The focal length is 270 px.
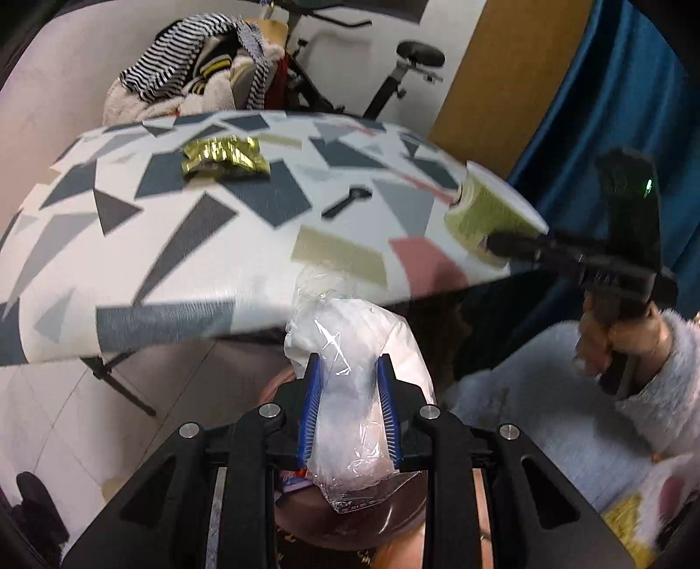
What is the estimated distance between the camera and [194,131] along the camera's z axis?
376 mm

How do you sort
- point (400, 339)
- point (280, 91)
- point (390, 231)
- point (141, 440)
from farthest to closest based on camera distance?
point (280, 91), point (141, 440), point (390, 231), point (400, 339)

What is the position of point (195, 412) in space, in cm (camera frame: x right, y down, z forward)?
(-36.3, 28.7, 51.6)

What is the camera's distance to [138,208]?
0.705 feet

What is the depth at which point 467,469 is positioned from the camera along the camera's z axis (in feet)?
0.165

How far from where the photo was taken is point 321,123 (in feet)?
1.729

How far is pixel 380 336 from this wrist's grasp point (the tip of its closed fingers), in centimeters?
2.1

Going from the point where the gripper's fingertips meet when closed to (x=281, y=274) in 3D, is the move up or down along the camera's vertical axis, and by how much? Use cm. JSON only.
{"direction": "up", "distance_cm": 4.8}

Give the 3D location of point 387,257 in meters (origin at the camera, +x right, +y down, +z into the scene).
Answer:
(0.038, -0.033, 0.258)

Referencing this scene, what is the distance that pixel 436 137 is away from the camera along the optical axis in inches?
28.05

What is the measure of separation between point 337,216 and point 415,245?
3.58 inches

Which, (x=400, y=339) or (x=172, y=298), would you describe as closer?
(x=400, y=339)

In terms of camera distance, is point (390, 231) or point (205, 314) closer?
point (205, 314)

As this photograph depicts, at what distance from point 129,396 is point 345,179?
57.0 centimetres

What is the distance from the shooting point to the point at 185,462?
5.0 cm

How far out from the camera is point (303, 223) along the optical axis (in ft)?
0.849

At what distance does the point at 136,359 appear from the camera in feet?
1.770

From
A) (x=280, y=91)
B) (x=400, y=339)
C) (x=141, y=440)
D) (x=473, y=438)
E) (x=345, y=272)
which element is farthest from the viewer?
(x=280, y=91)

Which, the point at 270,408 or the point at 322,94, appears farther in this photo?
the point at 322,94

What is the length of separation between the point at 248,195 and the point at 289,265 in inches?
4.55

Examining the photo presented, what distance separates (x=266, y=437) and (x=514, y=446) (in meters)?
0.071

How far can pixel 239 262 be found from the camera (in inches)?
8.13

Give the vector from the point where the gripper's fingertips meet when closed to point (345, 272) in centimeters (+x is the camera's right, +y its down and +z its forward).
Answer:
(-0.2, -5.0, 10.0)

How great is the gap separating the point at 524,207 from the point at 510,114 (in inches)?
26.34

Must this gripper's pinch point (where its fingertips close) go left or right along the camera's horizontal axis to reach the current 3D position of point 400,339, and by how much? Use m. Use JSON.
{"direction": "right", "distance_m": 0.028}

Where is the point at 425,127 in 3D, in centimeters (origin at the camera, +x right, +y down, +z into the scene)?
(39.4, -83.9, 115.2)

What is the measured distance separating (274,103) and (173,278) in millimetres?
1011
